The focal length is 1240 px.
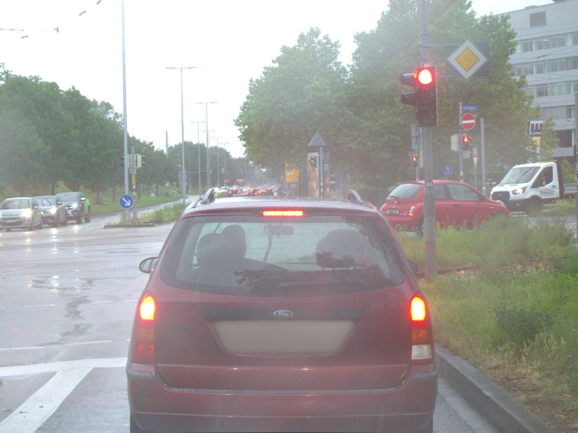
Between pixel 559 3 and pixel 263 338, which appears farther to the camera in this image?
pixel 559 3

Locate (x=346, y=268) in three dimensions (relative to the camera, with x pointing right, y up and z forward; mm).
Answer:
(282, -256, 6127)

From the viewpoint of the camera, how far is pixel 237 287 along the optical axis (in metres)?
6.18

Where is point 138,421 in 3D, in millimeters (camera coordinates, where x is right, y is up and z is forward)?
(-741, -1003, 6088)

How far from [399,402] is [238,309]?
2.98ft

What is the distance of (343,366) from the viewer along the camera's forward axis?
6.08m

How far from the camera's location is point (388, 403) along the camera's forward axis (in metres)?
6.07

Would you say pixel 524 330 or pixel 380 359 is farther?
pixel 524 330

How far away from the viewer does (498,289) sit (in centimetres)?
1349

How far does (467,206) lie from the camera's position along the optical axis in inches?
1271

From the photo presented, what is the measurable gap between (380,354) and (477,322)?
18.5ft

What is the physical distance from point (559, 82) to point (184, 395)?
283 cm

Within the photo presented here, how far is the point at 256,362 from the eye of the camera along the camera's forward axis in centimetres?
610

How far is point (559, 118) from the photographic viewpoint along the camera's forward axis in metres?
7.17

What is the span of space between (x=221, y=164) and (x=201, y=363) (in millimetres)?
989

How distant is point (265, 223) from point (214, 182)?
335mm

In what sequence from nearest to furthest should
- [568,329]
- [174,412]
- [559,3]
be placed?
[174,412] → [559,3] → [568,329]

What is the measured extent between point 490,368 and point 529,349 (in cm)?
34

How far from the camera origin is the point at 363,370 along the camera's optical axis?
240 inches

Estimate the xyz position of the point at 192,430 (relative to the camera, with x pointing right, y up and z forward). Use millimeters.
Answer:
(-473, -1044, 6060)

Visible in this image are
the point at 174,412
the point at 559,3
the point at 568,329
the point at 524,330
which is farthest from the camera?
the point at 568,329

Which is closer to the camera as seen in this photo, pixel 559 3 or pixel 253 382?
pixel 253 382

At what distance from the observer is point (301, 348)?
20.0 ft
